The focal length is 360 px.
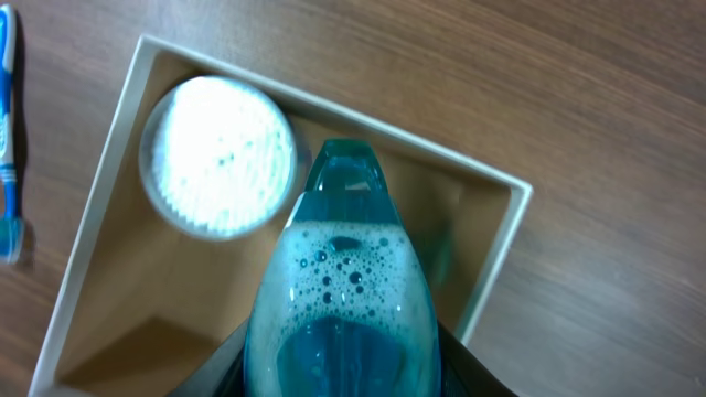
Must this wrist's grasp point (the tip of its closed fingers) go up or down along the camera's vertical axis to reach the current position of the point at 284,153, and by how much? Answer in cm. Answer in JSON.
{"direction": "up", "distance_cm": 5.7}

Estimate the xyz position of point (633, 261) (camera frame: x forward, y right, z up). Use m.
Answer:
(0.252, 0.202, -0.046)

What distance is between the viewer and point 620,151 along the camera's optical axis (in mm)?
247

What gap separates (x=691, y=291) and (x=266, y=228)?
1.003ft

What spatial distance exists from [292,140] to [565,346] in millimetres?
244

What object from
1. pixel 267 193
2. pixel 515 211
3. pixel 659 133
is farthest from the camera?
pixel 659 133

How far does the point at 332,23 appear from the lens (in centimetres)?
25.2

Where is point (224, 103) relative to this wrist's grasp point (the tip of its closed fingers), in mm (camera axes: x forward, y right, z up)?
(83, -62, 82)

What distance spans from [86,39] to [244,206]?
20.2cm

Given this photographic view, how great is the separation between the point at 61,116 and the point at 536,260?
0.368 metres

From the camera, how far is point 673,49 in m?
0.241

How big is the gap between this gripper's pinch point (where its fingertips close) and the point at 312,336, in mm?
38

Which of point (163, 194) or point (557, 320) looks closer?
point (163, 194)

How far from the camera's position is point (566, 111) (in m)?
0.247

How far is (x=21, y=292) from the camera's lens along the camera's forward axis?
28.0 centimetres

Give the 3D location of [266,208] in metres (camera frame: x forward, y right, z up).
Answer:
(0.182, -0.042, -0.006)

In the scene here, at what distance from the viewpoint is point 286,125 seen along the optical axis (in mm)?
178

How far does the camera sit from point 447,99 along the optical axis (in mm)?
251

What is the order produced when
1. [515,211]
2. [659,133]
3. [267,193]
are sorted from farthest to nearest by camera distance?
[659,133]
[267,193]
[515,211]

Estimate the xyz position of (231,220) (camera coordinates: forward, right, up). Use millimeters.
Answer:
(184, -61, -12)

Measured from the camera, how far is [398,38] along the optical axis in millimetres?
250

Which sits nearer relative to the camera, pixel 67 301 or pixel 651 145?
pixel 67 301

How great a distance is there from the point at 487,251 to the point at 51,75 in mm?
325

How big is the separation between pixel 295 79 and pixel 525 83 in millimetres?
162

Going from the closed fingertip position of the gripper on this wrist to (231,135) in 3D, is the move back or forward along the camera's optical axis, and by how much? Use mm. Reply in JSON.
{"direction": "forward", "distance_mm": 87}

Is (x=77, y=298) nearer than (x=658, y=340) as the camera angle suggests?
Yes

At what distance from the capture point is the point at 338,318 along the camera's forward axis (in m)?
0.060
